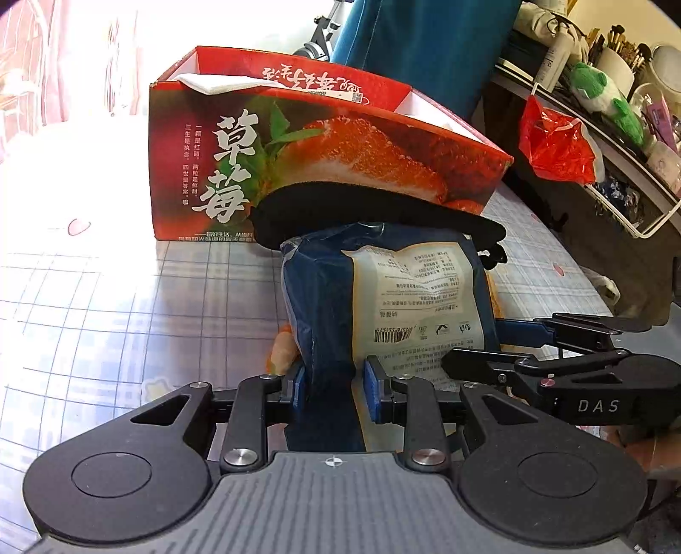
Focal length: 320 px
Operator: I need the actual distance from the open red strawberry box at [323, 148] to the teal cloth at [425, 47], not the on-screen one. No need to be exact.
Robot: approx. 17 inches
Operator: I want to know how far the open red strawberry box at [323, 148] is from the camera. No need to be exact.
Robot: approx. 8 inches
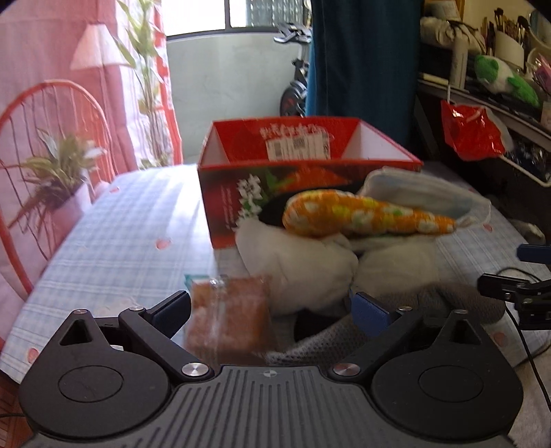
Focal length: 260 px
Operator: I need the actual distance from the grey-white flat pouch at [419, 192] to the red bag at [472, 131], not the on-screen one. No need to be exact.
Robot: approx. 15 inches
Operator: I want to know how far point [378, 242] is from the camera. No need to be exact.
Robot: approx. 10 inches
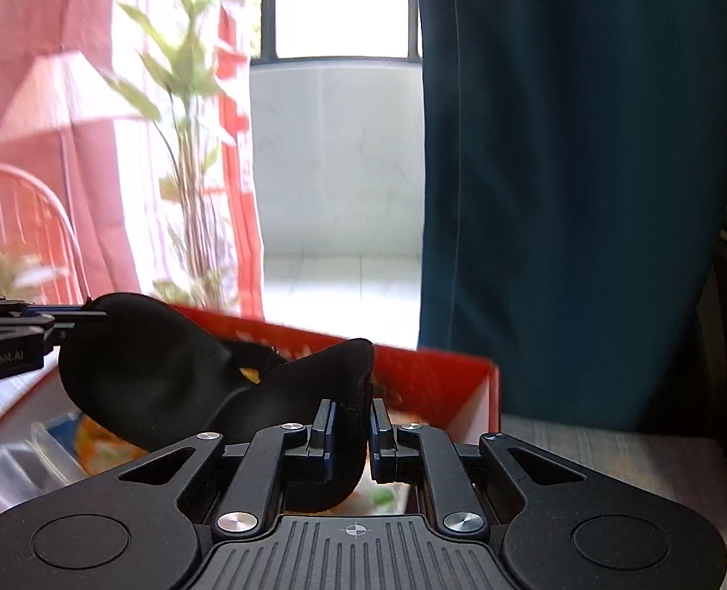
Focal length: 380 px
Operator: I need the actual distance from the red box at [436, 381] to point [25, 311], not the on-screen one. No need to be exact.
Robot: approx. 10 inches
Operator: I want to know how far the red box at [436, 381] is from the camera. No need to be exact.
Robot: approx. 10 inches
